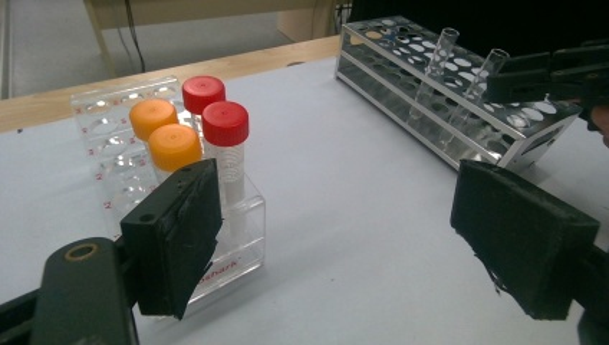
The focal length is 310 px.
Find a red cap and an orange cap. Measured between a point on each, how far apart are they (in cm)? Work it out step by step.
Red cap: at (224, 114), depth ≈ 13.9 cm
Orange cap: at (174, 143), depth ≈ 13.1 cm
Offset across the image ≈ 2.4 cm
Depth offset = 13.9 - 13.1 = 0.8 cm
Straight-line distance = √(offset across the image² + depth offset²) = √(2.4² + 0.8²) = 2.5 cm
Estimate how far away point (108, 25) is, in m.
1.252
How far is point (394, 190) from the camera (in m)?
0.292
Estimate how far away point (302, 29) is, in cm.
189.7
